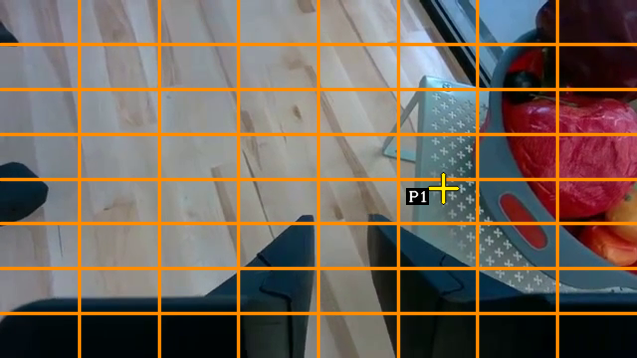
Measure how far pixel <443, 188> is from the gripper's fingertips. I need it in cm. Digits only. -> 18.6
